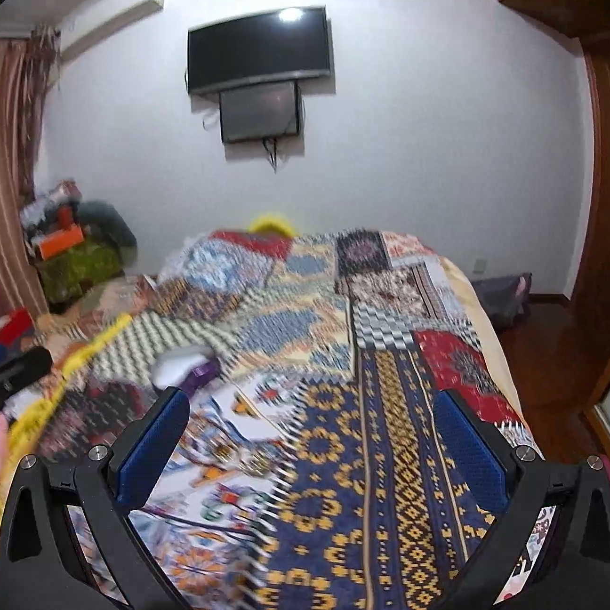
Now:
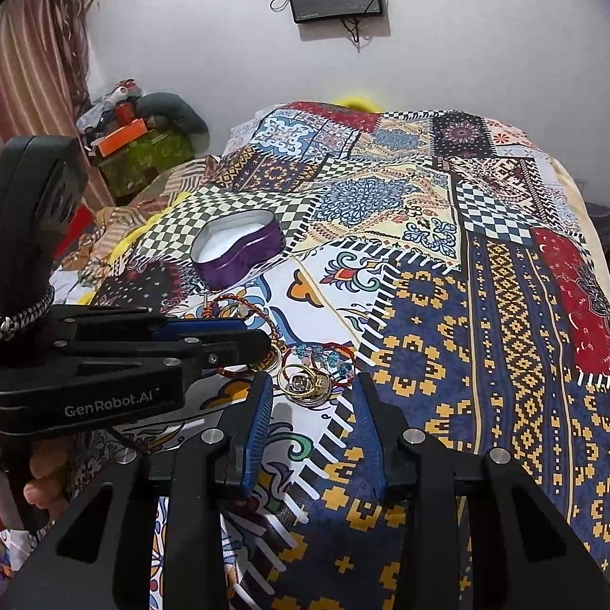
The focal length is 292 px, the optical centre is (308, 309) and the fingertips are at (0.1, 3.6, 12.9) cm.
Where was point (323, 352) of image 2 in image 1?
[264, 445]
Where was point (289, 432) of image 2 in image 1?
[252, 491]
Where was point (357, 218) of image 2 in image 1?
[275, 347]
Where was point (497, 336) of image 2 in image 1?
[381, 419]
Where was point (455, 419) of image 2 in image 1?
[353, 471]
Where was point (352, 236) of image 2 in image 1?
[272, 363]
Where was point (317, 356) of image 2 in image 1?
[260, 448]
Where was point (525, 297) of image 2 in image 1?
[403, 388]
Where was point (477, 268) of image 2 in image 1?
[367, 375]
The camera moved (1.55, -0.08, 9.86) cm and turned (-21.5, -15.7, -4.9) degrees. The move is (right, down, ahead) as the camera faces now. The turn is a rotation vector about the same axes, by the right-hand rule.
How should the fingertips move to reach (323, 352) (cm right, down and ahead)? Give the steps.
In image 1: (264, 445)
Lens distortion: too large to triangulate
Depth by eye ~ 16.4 cm
Right of the camera = (x - centre x) * depth / focal length = (323 - 308) * 16.4 / 292 = 0.8 cm
Down from the camera = (y - centre y) * depth / focal length = (352 - 309) * 16.4 / 292 = 2.4 cm
Offset = (right, down, depth) - fingertips = (0.8, 2.4, 16.4) - (0.1, 3.6, 12.9) = (0.7, -1.2, 3.5) cm
Between the fingers? no
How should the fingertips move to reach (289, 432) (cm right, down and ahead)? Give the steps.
In image 1: (252, 491)
Lens distortion: too large to triangulate
Depth by eye ~ 12.3 cm
Right of the camera ~ -0.9 cm
Down from the camera ~ 5.5 cm
Offset = (right, down, depth) - fingertips = (-0.9, 5.5, 12.3) - (0.1, 3.6, 12.9) = (-1.0, 1.9, -0.6) cm
Between the fingers? maybe
